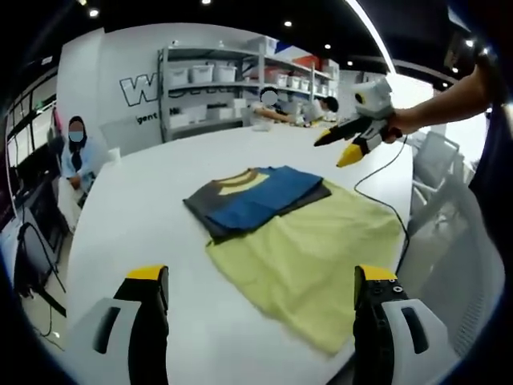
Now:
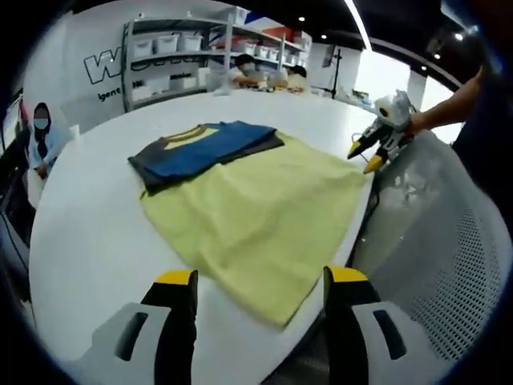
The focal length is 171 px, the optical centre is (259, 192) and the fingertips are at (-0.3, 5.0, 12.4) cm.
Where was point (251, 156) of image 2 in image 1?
[304, 208]
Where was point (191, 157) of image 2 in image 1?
[250, 208]
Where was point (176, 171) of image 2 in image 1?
[240, 223]
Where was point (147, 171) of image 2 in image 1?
[210, 220]
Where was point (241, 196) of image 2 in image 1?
[303, 251]
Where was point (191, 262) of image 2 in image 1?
[266, 309]
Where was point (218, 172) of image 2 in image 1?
[277, 224]
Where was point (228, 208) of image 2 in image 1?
[292, 262]
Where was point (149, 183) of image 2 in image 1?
[215, 234]
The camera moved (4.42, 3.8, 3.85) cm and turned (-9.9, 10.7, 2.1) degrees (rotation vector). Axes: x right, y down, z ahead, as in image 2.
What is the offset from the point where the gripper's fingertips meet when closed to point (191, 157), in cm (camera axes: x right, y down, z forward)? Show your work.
Same point in image 1: (250, 208)
Lens distortion: too large to triangulate
Estimated depth: about 29.0 cm
Right of the camera: about -12.5 cm
Down from the camera: about -6.3 cm
Offset = (right, down, depth) - fingertips = (-12.5, -6.3, 29.0) - (-0.3, 5.0, 12.4) = (-12.2, -11.3, 16.6) cm
Would closing now pinch that exact spot? no
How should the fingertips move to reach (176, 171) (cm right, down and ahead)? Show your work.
Same point in image 1: (240, 223)
Lens distortion: too large to triangulate
Estimated depth: about 24.9 cm
Right of the camera: about -13.3 cm
Down from the camera: about -3.4 cm
Offset = (right, down, depth) - fingertips = (-13.3, -3.4, 24.9) - (-0.3, 5.0, 12.4) = (-13.0, -8.4, 12.5) cm
Would closing now pinch that exact spot? no
